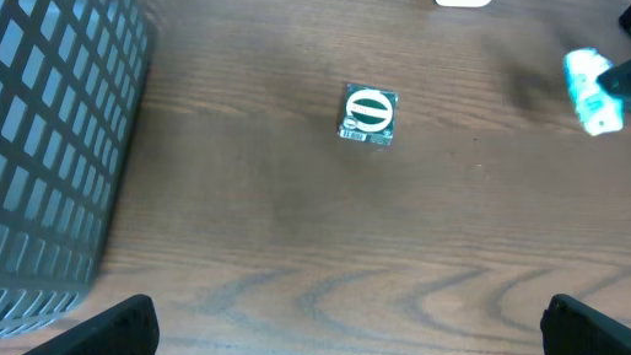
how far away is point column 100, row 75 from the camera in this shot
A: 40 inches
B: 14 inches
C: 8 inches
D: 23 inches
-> B
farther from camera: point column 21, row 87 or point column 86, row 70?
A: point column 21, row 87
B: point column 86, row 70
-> B
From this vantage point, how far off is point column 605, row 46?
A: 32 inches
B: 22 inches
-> B
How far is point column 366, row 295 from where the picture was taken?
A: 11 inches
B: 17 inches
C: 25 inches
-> B
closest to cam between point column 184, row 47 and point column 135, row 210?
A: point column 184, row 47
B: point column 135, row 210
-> B
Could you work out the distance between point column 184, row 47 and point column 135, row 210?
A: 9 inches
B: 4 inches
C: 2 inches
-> A
